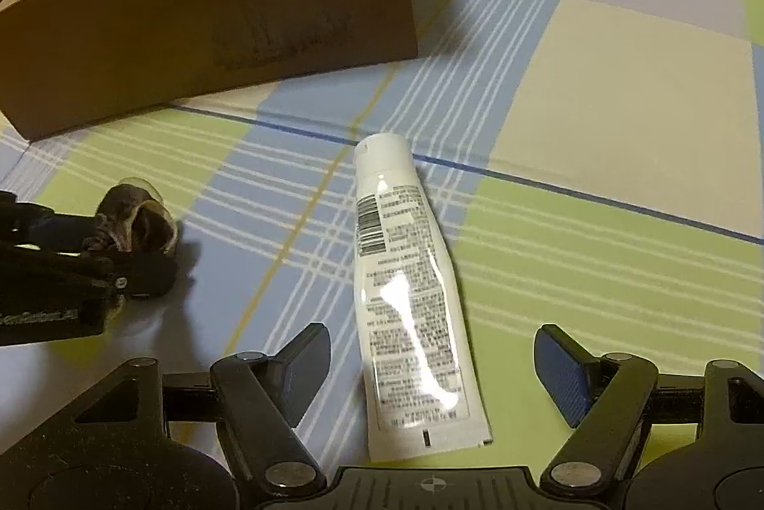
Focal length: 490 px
Identify whichever of the checked tablecloth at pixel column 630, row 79 and the white tube lies farther from the camera. checked tablecloth
Can I get the width of the white tube (cm)? Leave out the unit. 4.3
Could you work out the distance between the white tube at pixel column 411, row 288 and the checked tablecloth (cm)? Leave out the unit. 18.3
